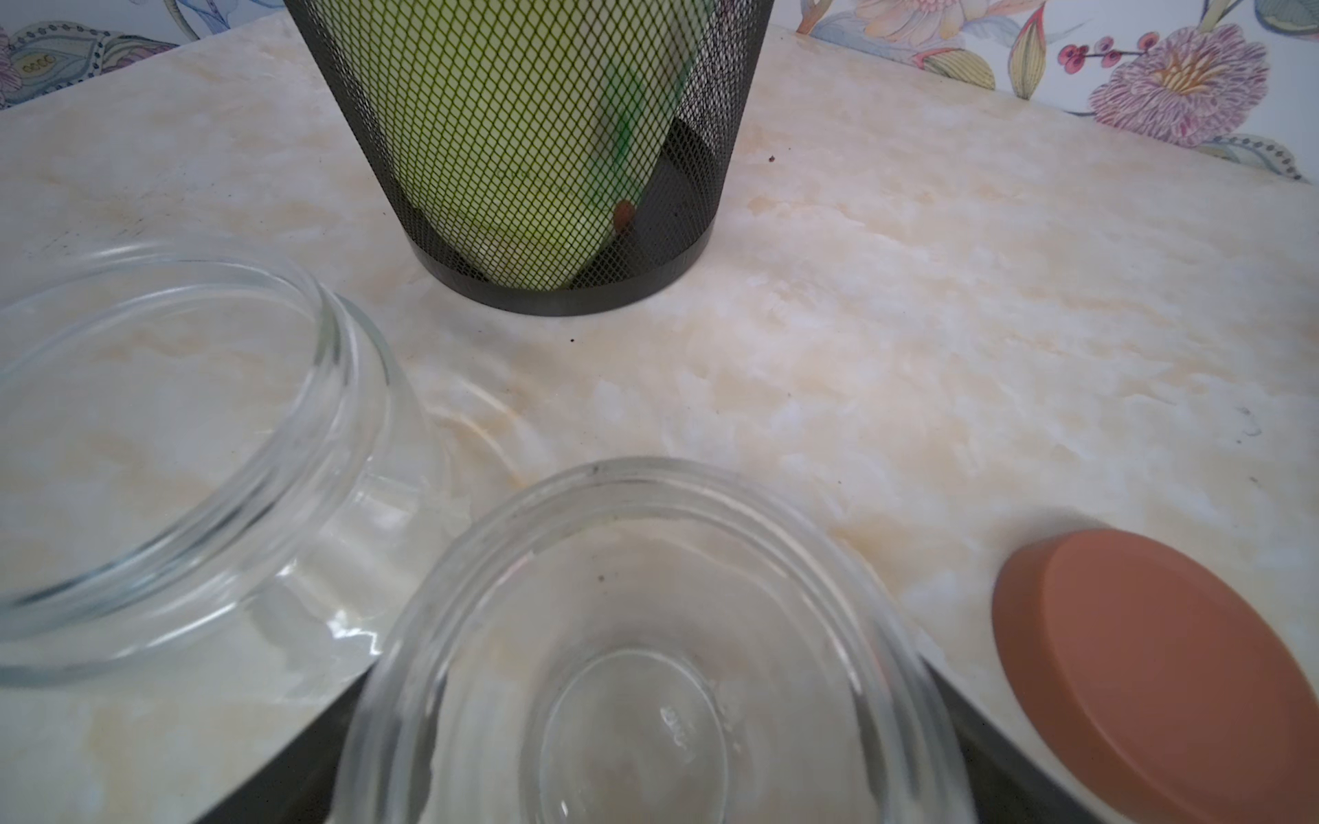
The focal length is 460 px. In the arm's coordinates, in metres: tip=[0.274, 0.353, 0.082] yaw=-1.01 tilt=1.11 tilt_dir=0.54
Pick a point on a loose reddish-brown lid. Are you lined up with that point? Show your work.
Loose reddish-brown lid: at (1158, 676)
Going straight down, the gripper lands at: (639, 696)
Error right in the picture ≈ 0.164 m
Error up in the picture ≈ 0.006 m
Picture right, in the arm's axes = (cos(yaw), sin(yaw)) = (cos(-1.01), sin(-1.01)) = (0.532, -0.847)
Picture up, in the arm's axes = (-sin(yaw), cos(yaw)) = (0.847, 0.532)
Move = error right × picture right + error up × picture up = 0.164 × (0.532, -0.847) + 0.006 × (0.847, 0.532) = (0.092, -0.136) m
Target = tip + move = (0.274, 0.353) + (0.092, -0.136) = (0.366, 0.217) m
Length of the move = √(0.092² + (-0.136)²) = 0.164 m
Lined up (within 0.02 m)? 0.164 ≥ 0.02, so no
